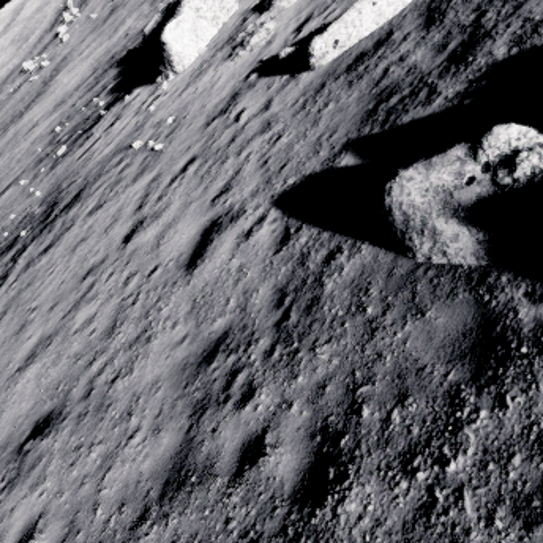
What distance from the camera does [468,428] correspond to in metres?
5.32

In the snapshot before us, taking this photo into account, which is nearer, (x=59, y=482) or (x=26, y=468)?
(x=59, y=482)

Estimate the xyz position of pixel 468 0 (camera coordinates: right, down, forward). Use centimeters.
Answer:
(396, -551, 1015)

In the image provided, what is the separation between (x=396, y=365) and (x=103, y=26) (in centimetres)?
5235

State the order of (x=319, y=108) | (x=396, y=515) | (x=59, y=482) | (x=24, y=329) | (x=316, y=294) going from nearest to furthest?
(x=396, y=515)
(x=316, y=294)
(x=59, y=482)
(x=319, y=108)
(x=24, y=329)

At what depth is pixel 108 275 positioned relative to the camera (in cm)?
1183

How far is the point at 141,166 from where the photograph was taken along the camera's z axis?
15075 millimetres

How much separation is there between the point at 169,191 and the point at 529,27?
834cm

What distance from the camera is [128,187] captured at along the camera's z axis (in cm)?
1460

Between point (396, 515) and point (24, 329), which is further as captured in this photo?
point (24, 329)

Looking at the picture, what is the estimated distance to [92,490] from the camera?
7.80 m

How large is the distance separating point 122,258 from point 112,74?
21.0m

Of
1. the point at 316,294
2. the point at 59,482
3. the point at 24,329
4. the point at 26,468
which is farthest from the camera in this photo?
the point at 24,329

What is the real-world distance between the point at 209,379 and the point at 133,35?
33.6m

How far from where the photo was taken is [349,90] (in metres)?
10.7

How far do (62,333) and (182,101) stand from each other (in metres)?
9.32

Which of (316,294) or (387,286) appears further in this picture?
(316,294)

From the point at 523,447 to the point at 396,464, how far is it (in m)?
1.12

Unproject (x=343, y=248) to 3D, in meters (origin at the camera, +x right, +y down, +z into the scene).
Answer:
(1.02, -0.40, 7.87)

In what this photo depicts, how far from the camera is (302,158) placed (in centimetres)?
1019

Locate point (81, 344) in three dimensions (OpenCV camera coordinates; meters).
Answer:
(-4.02, 1.51, 10.57)

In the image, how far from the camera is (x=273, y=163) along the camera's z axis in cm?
1076

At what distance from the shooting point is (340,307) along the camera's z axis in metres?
7.19
